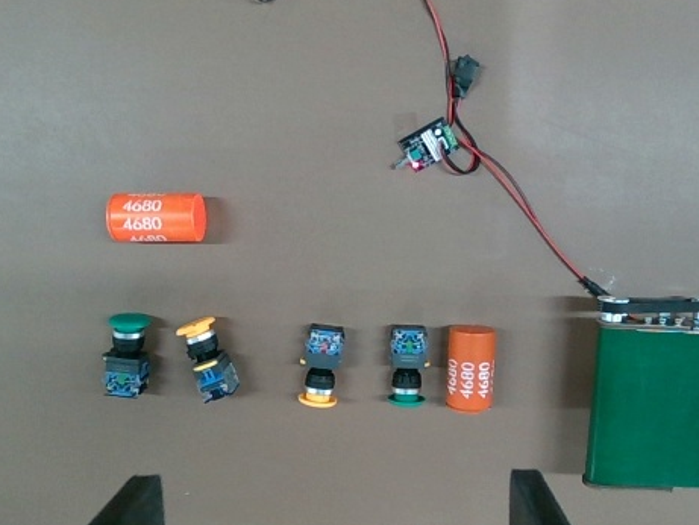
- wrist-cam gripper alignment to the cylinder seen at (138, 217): Left 212 millimeters, up 71 millimeters
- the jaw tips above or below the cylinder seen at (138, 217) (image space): Below
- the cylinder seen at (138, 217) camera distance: 543 millimeters
